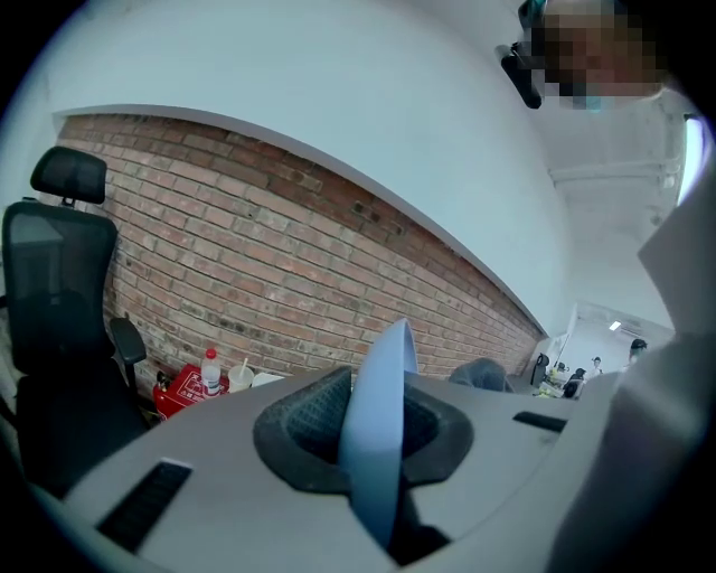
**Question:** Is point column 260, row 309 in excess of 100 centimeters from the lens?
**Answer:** no

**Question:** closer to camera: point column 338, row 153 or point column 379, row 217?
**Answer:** point column 338, row 153

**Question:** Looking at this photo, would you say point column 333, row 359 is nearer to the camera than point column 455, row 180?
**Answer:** no

